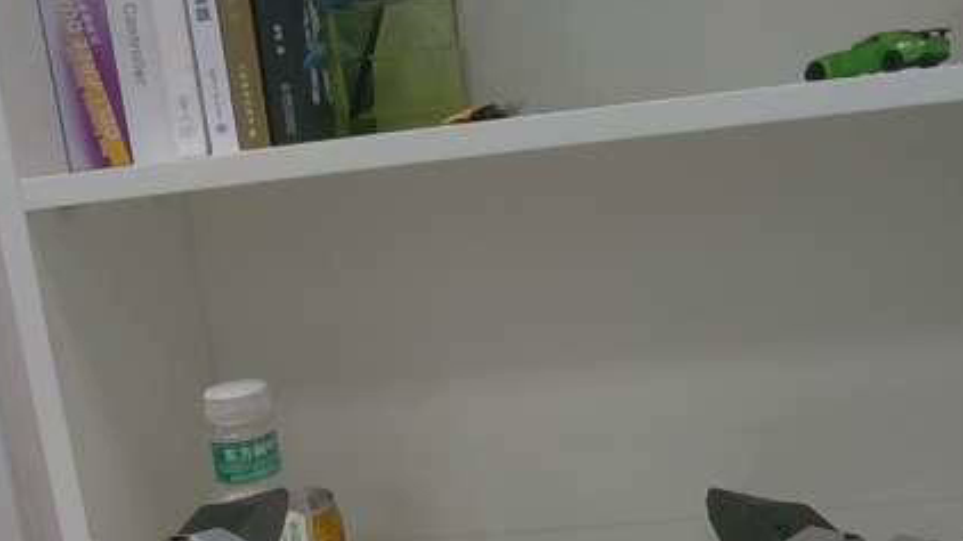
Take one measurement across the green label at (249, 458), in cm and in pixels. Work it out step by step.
True size ≈ 4.0 cm
Edges: (213, 465), (278, 454)
Size in the image = √((278 - 213)² + (465 - 454)²) = 66 px
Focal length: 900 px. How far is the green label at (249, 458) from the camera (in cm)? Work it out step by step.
Distance = focal length · true size / size in the image = 900 · 4.0 / 66 = 54.5 cm
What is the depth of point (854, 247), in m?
0.71
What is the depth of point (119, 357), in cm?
61.1
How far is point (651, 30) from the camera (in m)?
0.69
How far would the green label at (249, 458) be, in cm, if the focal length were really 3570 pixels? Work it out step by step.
Distance = focal length · true size / size in the image = 3570 · 4.0 / 66 = 216.4 cm
